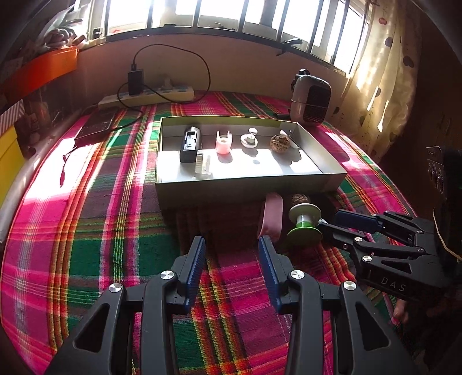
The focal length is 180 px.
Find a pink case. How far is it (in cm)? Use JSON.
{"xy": [271, 216], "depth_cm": 15.5}
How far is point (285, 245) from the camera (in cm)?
16.1
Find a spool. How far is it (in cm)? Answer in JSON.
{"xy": [305, 223], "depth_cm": 15.1}
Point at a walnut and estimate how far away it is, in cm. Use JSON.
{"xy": [279, 143], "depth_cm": 25.7}
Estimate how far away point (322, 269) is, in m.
0.146
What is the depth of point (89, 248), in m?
0.121
